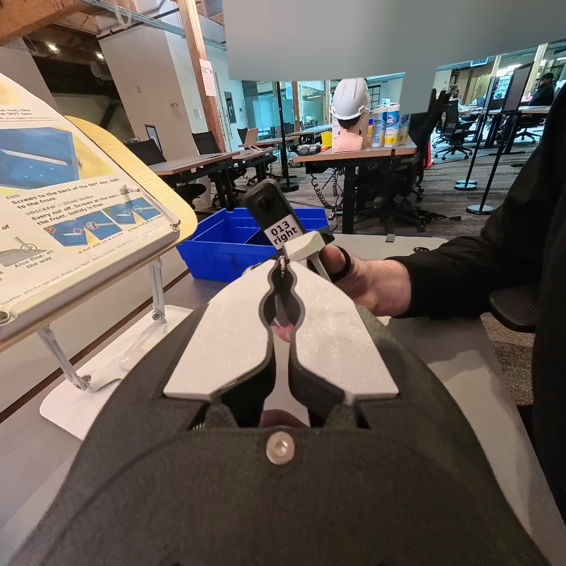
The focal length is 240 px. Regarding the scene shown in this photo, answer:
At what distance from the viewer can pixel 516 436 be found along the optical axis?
0.231 m

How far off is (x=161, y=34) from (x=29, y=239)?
22.740 ft

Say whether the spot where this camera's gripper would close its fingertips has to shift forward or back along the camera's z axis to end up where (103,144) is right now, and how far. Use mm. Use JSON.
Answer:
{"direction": "forward", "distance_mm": 205}

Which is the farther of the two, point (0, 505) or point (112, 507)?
point (0, 505)

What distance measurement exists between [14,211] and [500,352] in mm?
1617

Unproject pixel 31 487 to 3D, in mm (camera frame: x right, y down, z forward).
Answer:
(-256, 208, 241)

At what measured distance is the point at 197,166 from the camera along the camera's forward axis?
226.0cm

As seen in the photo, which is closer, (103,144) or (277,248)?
(277,248)

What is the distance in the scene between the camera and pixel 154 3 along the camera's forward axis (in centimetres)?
438.0

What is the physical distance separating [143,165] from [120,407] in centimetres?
41.9

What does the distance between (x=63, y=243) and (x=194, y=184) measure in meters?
2.983

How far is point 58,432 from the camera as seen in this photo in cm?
28.5

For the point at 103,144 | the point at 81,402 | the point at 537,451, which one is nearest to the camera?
the point at 537,451

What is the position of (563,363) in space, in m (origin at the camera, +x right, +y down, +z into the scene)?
(0.232, 0.067, 0.197)

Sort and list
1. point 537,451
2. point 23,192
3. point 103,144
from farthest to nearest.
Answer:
point 103,144
point 23,192
point 537,451

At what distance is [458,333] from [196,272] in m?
0.500

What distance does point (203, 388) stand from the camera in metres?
0.064

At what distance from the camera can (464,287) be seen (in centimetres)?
31.9

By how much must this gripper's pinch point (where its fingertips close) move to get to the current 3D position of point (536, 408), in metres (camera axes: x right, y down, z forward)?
(0.244, 0.131, 0.086)

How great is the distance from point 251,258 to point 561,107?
418 millimetres

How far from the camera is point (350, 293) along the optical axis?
0.268m

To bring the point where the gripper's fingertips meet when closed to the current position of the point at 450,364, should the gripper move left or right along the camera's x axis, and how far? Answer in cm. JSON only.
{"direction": "right", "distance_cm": 21.4}

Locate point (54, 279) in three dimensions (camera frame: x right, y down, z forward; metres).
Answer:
(-0.221, -0.003, 0.231)

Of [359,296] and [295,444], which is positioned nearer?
[295,444]

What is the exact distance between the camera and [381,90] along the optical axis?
496.7 cm

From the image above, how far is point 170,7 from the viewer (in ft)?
14.571

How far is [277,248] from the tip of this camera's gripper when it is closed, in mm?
162
